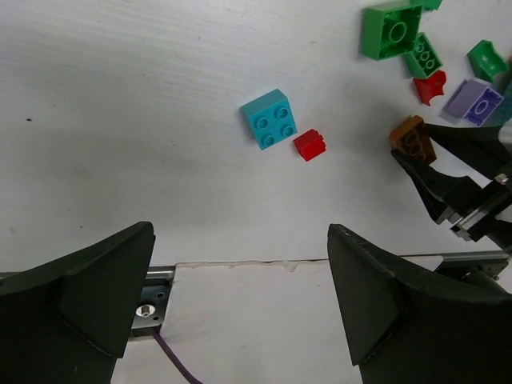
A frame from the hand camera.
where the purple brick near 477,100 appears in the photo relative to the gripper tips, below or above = above
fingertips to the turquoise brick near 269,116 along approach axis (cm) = 10.5
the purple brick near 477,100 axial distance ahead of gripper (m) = 0.158
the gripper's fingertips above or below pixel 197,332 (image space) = above
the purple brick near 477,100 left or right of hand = right
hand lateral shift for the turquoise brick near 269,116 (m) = right by 0.018
